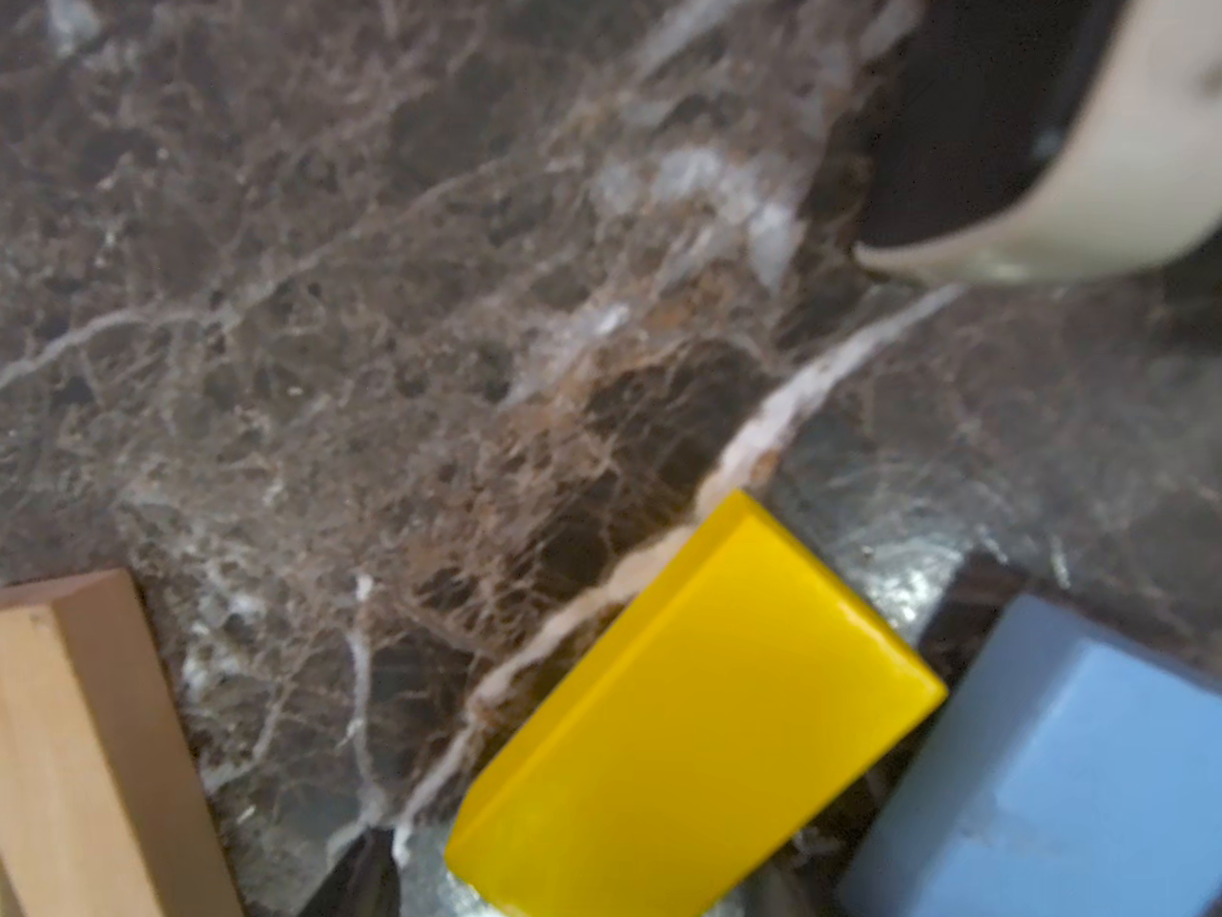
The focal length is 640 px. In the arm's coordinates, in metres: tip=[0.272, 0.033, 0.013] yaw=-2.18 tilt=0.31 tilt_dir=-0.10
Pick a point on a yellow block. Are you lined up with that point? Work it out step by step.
Yellow block: pixel (688, 739)
Where the gripper would land: (569, 868)
Error right in the picture ≈ 0.016 m
Error up in the picture ≈ 0.027 m
Picture right, in the arm's axes = (cos(yaw), sin(yaw)) = (cos(-2.18), sin(-2.18)) = (-0.572, -0.820)
Picture up, in the arm's axes = (-sin(yaw), cos(yaw)) = (0.820, -0.572)
Move = error right × picture right + error up × picture up = 0.016 × (-0.572, -0.820) + 0.027 × (0.820, -0.572) = (0.013, -0.029) m
New position = tip + move = (0.272, 0.033) + (0.013, -0.029) = (0.285, 0.004) m
Length of the move = √(0.013² + (-0.029)²) = 0.032 m
Lined up (within 0.02 m)? 0.032 ≥ 0.02, so no
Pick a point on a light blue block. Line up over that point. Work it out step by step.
Light blue block: pixel (1074, 821)
Where the gripper would land: (569, 868)
Error right in the picture ≈ 0.060 m
Error up in the picture ≈ 0.020 m
Picture right, in the arm's axes = (cos(yaw), sin(yaw)) = (cos(-2.18), sin(-2.18)) = (-0.572, -0.820)
Picture up, in the arm's axes = (-sin(yaw), cos(yaw)) = (0.820, -0.572)
Move = error right × picture right + error up × picture up = 0.060 × (-0.572, -0.820) + 0.020 × (0.820, -0.572) = (-0.018, -0.061) m
New position = tip + move = (0.272, 0.033) + (-0.018, -0.061) = (0.254, -0.028) m
Length of the move = √((-0.018)² + (-0.061)²) = 0.064 m
Lined up before the move (within 0.02 m)? 0.064 ≥ 0.02, so no
